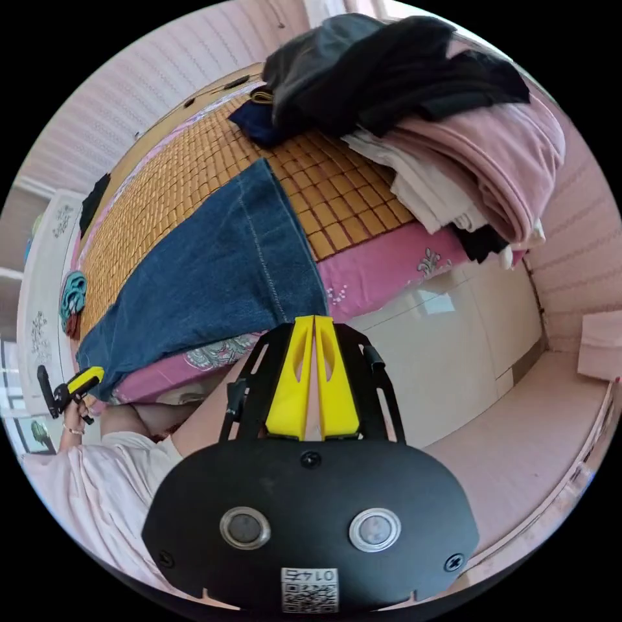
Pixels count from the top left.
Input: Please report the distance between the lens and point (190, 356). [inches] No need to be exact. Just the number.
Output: 12
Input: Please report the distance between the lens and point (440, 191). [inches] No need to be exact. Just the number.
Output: 6
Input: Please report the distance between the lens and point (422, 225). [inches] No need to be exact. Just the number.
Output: 9
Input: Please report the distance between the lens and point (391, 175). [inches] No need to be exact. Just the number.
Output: 9
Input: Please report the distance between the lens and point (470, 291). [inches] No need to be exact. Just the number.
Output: 27
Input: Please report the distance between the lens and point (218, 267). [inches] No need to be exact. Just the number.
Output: 11
